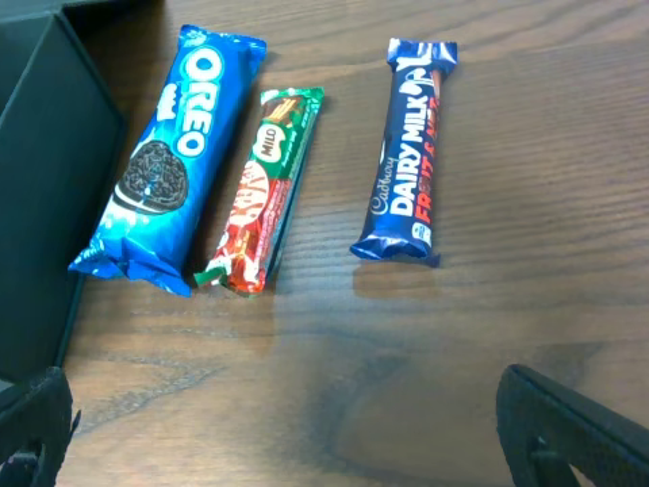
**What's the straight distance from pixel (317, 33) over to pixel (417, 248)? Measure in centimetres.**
19.3cm

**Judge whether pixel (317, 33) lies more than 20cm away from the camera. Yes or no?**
Yes

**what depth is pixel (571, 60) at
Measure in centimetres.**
27.2cm

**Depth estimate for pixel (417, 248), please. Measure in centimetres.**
19.8cm

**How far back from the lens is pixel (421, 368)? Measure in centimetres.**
18.7cm

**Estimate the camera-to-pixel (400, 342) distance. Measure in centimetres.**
19.4cm

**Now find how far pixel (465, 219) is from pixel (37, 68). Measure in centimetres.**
21.2cm

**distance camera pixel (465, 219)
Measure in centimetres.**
22.2cm

